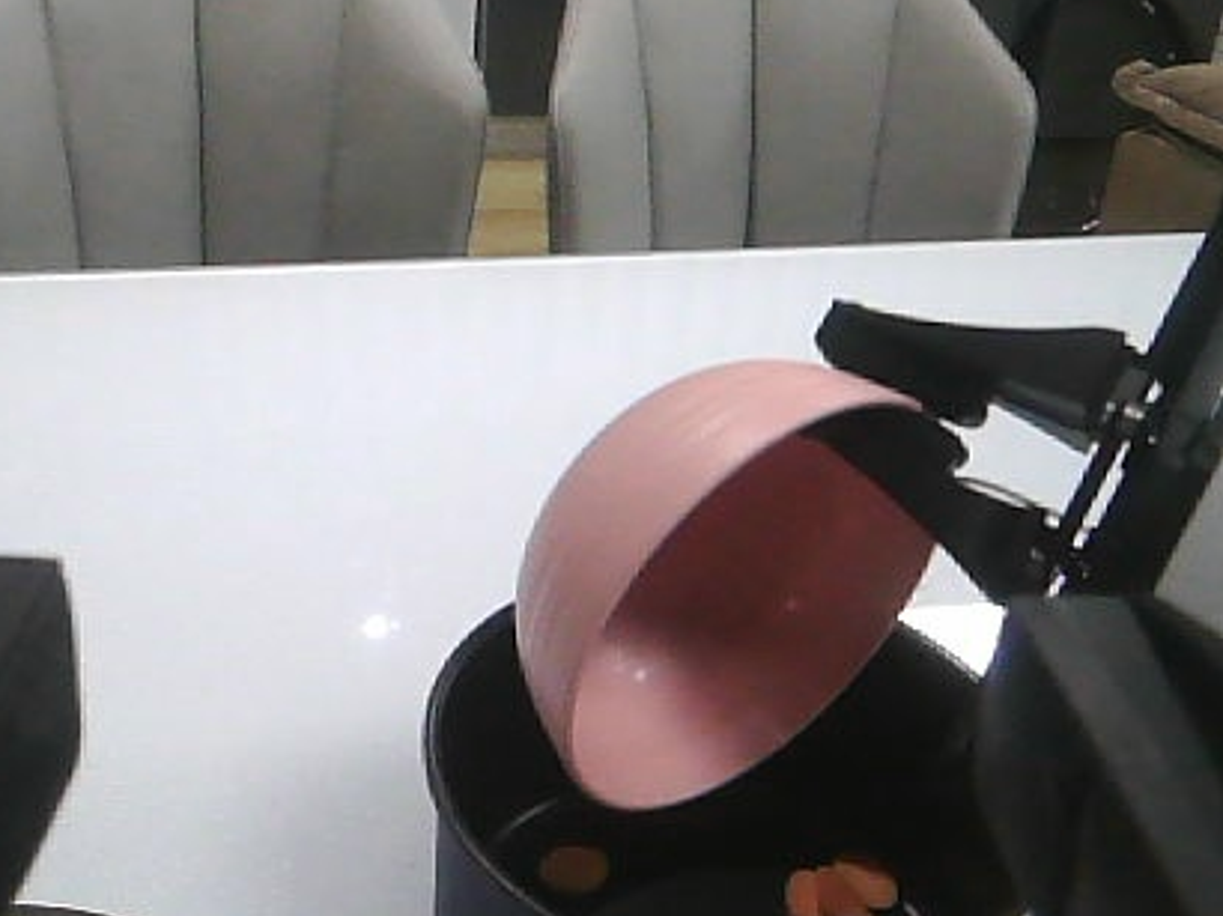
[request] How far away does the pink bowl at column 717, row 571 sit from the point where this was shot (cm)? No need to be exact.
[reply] 43 centimeters
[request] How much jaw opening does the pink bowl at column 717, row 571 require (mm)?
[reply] 116 millimeters
